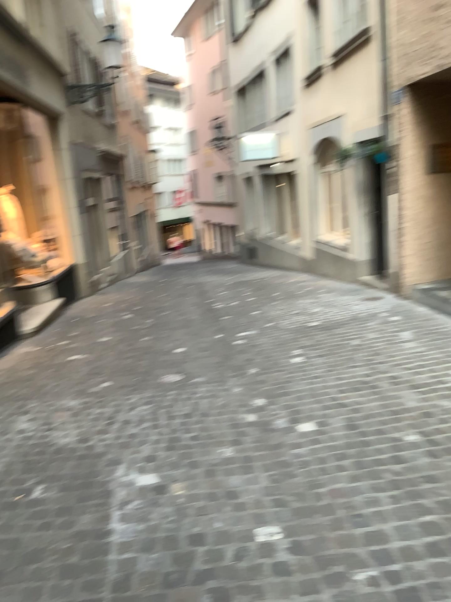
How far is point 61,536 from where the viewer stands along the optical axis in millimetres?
2254

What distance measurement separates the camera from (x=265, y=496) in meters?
2.48

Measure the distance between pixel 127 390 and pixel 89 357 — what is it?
111cm

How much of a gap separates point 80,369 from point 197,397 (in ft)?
4.54

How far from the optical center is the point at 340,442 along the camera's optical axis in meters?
2.96

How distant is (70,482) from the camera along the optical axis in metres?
2.70

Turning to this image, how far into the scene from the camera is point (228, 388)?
3998 mm

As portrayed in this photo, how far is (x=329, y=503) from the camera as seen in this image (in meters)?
2.39

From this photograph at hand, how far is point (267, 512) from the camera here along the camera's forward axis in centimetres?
235

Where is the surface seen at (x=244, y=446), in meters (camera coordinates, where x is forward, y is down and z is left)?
(3.00, 0.88, -0.11)

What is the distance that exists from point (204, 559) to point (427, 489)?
114 centimetres

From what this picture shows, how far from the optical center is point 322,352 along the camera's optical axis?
4.62 meters

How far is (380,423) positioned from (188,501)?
1.35 metres

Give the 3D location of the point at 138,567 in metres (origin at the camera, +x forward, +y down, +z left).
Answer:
(2.04, 1.08, 0.36)

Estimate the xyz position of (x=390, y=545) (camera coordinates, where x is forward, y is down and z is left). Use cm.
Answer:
(209, 102, -68)

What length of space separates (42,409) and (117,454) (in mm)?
1044

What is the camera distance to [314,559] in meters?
2.04
